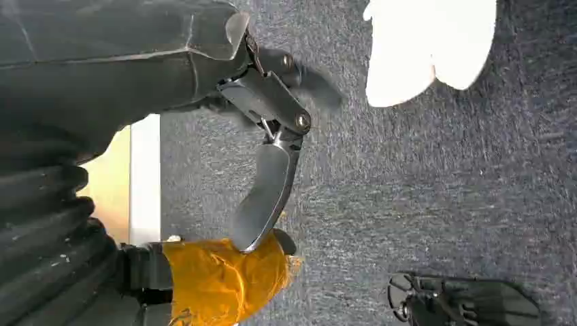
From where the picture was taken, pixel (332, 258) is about 27.2 inches away.
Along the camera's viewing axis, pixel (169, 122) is 53.1 inches out.
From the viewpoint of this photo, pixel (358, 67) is 26.7 inches away.
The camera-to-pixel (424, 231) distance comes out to 21.9 inches.
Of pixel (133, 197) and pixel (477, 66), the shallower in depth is pixel (477, 66).
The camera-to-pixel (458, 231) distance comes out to 20.4 inches.
